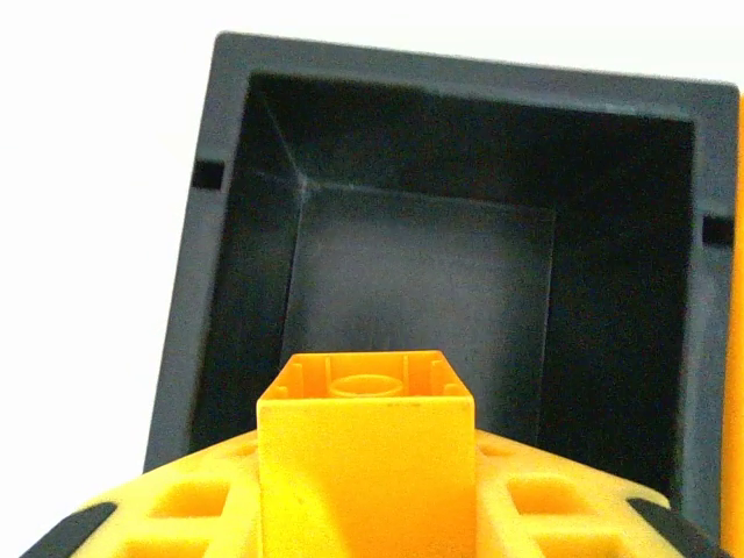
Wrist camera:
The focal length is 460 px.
> On which side of the black bin near (x=465, y=72) do the gripper's jaws appear in the photo, left or right?
left
> With the yellow lego near (x=365, y=455) as the reference, is the black bin near (x=465, y=72) down or up on screen?
up
> Will the fingertips stop short of the black bin near (x=465, y=72) if the gripper is pushed forward 0.02 m? Return a boolean.
true
> The black bin near (x=465, y=72) stays put; to reach it, must the yellow lego near (x=365, y=455) move farther from the camera or closer to it?
farther
